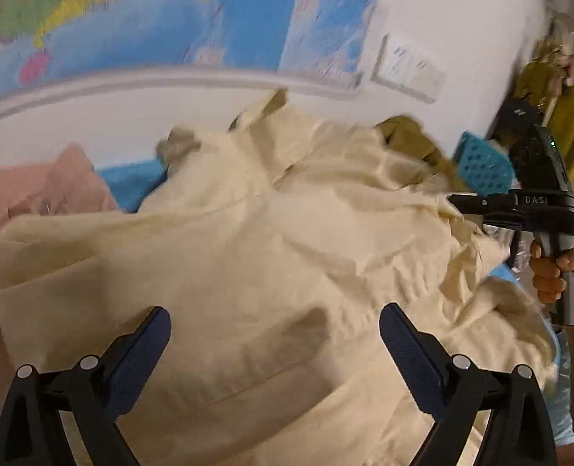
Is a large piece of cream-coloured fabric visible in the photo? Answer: Yes, a large piece of cream-coloured fabric is visible.
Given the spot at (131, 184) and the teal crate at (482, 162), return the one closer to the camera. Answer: the spot at (131, 184)
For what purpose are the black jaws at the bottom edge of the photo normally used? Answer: They are normally used for grasping and holding objects.
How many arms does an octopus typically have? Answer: Eight arms
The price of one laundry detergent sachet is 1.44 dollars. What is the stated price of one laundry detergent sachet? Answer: The stated price is 1.44 dollars.
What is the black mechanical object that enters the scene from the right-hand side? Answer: It appears to be another robotic gripper.
